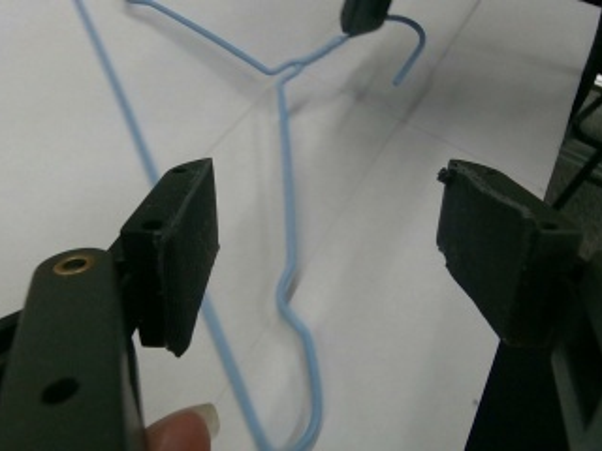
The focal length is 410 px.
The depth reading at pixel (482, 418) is 9.1 in.
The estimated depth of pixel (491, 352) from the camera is 8.3 in.
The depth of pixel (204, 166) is 4.2 in.
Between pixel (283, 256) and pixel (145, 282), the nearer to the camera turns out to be pixel (145, 282).
